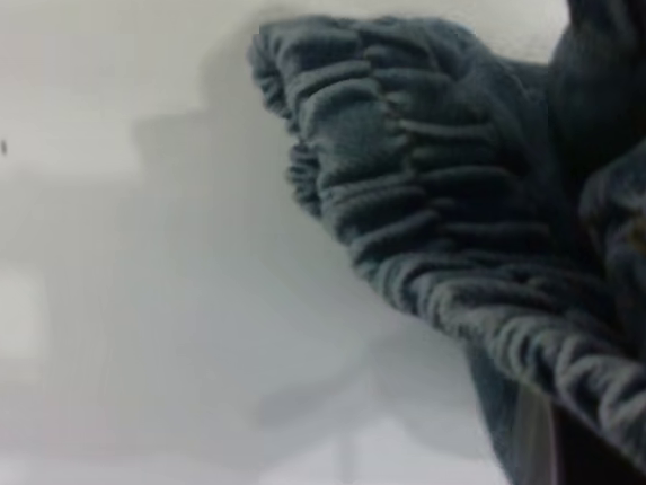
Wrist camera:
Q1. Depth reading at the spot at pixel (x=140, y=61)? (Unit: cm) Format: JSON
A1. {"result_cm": 24.1}

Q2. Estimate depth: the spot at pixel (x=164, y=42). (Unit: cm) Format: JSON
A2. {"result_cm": 24.4}

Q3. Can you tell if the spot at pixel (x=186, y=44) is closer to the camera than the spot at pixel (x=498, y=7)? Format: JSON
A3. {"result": true}

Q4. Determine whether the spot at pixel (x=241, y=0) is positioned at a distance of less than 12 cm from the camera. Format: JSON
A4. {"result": false}

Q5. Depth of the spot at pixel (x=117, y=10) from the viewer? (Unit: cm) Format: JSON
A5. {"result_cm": 24.4}

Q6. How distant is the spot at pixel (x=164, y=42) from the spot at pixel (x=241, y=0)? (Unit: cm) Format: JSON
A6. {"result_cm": 3.4}

